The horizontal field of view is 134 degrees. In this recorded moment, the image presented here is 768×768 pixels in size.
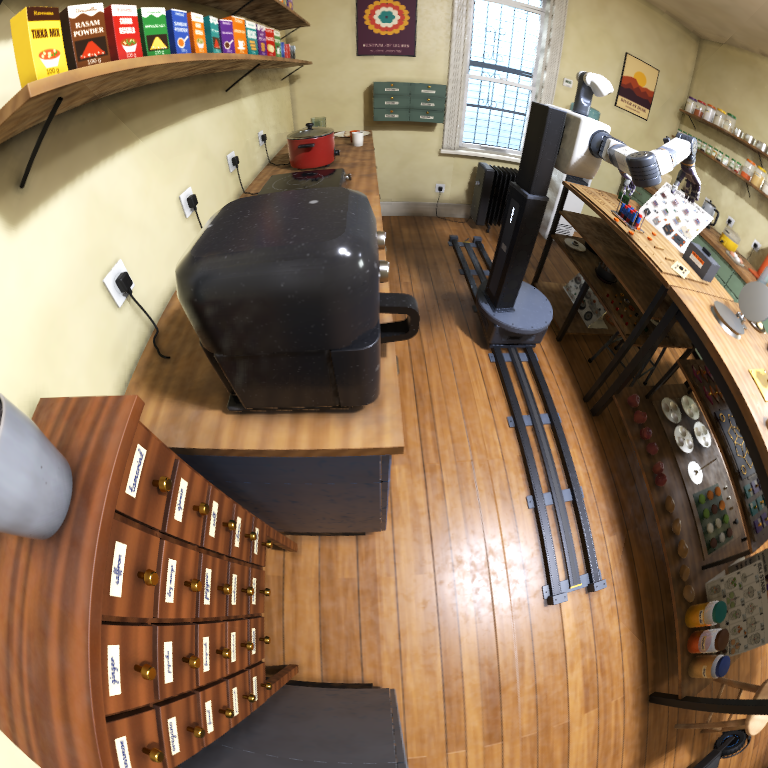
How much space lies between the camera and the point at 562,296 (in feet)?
6.691

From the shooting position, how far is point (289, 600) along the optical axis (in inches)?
41.61

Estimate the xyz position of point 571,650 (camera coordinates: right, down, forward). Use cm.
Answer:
(77.4, 110.0, 88.3)

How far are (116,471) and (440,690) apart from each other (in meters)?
1.295

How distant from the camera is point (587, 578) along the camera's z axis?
105.8 cm

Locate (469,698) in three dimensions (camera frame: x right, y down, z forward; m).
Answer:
(0.324, 1.193, 0.812)

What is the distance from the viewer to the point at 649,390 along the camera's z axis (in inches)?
54.67

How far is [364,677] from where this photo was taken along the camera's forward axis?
0.881 metres

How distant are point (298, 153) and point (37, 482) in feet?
5.424

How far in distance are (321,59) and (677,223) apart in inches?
103.63

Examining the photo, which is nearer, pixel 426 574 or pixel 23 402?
pixel 23 402

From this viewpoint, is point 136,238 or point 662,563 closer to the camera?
point 136,238

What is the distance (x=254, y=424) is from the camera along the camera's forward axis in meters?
0.556

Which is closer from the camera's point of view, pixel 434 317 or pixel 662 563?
pixel 662 563

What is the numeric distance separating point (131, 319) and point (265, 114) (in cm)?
161.6

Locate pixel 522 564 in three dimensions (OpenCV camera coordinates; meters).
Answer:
(0.573, 0.746, 1.137)

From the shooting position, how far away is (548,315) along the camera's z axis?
5.357ft

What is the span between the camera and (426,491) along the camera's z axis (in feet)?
4.405

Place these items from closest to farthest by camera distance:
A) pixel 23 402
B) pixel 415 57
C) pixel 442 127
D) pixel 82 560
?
pixel 82 560
pixel 23 402
pixel 415 57
pixel 442 127

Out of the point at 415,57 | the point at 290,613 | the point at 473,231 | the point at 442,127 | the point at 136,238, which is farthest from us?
the point at 473,231

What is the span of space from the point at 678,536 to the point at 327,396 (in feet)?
5.213

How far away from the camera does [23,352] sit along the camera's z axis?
1.012 feet

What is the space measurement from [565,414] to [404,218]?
2.225m
